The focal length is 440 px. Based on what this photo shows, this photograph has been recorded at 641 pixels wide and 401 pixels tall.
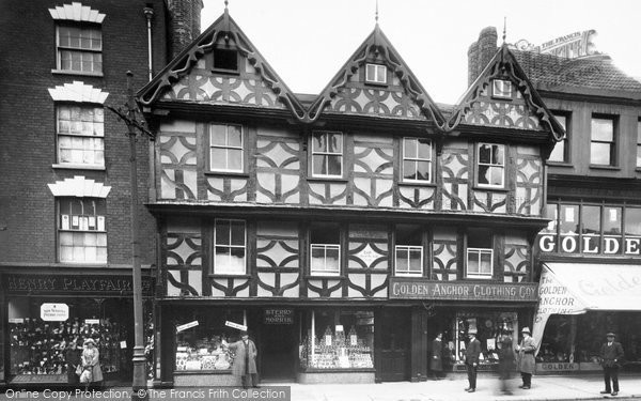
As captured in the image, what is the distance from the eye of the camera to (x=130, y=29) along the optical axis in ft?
47.3

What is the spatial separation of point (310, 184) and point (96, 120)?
7.17 m

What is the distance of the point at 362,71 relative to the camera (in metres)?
14.3

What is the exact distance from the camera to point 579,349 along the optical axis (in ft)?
52.0

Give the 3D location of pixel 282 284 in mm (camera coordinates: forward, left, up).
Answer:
(13664, 1181, -2627)

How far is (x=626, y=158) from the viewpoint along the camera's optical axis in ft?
54.1

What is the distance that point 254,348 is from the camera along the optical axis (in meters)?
12.8

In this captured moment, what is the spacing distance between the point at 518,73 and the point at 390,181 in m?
5.90

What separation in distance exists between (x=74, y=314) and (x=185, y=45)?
10.1m

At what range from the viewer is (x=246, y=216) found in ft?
44.2

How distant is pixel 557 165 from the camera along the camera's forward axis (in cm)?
1603

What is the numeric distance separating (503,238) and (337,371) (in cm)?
711

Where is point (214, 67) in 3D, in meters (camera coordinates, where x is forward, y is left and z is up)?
(13.62, 3.30, 4.11)

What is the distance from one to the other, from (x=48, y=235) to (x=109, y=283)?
7.89 feet

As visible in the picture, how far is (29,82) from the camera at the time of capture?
1375 cm

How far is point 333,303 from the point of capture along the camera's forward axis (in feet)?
45.0

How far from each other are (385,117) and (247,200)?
514 centimetres

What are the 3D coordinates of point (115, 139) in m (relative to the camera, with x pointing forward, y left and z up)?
(14.14, 6.59, 1.96)
